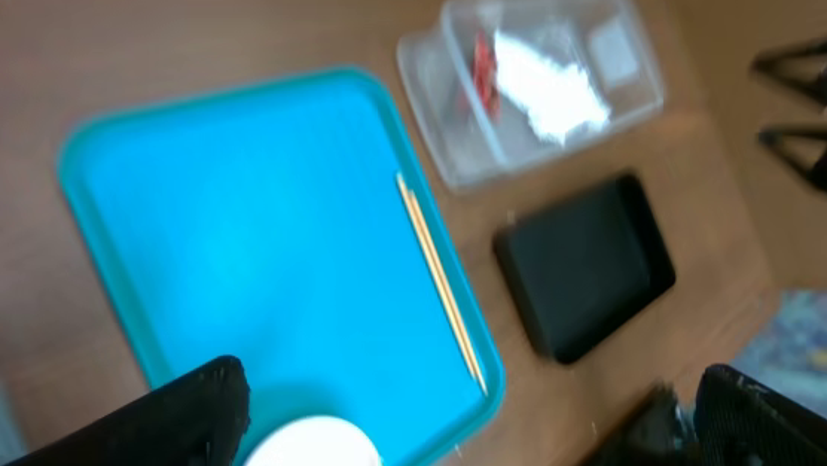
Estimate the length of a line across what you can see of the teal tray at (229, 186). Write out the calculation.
Real size ≈ 30.1 cm
Edges: (132, 348), (440, 220)
Apparent size = sqrt((440 - 132)^2 + (348 - 220)^2) = 334 px
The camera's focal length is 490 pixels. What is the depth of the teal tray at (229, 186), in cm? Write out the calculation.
Distance from the camera = focal length * real size / apparent size = 490 * 30.1 / 334 = 44.2 cm
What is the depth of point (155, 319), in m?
0.397
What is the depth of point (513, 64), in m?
0.629
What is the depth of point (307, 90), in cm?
50.0
